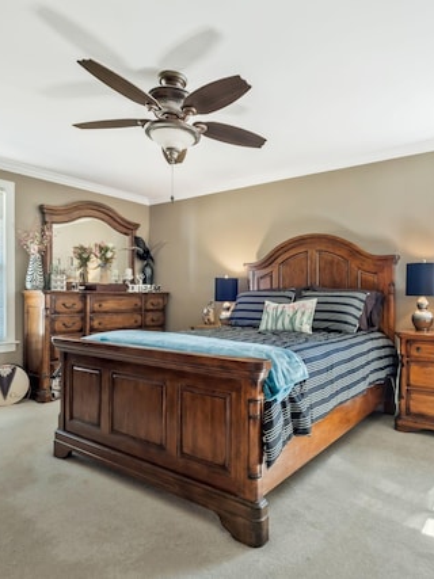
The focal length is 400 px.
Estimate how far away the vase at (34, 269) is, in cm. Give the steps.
Edge pixels: (34, 253), (34, 290)
Physical span ≈ 40.7 cm
Apparent span = 290 − 253 = 37 px
Distance = focal length × physical span / apparent span = 400 × 40.7 / 37 = 440.0 cm
